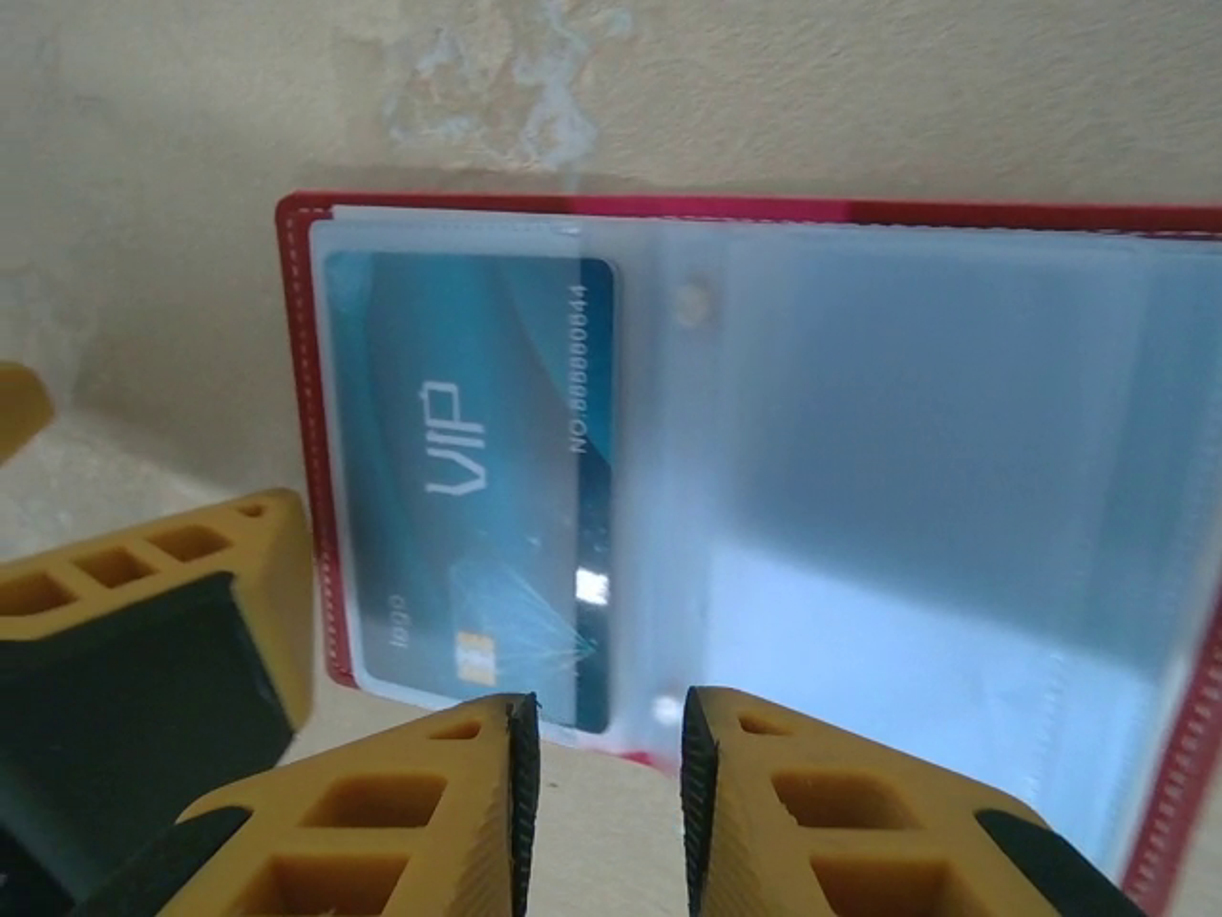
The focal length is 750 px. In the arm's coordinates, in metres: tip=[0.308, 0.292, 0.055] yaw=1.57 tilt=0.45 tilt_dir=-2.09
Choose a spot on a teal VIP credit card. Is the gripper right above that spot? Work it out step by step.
Teal VIP credit card: at (468, 476)
Where the gripper would land: (699, 603)
Error right in the picture ≈ -0.042 m
Error up in the picture ≈ 0.018 m
Picture right, in the arm's axes = (cos(yaw), sin(yaw)) = (cos(1.57), sin(1.57)) = (0.001, 1.000)
Picture up, in the arm's axes = (-sin(yaw), cos(yaw)) = (-1.000, 0.001)
Move = error right · picture right + error up · picture up = -0.042 · (0.001, 1.000) + 0.018 · (-1.000, 0.001) = (-0.018, -0.042) m
Target = tip + move = (0.308, 0.292) + (-0.018, -0.042) = (0.290, 0.250) m
Length of the move = √((-0.018)² + (-0.042)²) = 0.046 m
Lined up (within 0.02 m)? 0.046 ≥ 0.02, so no
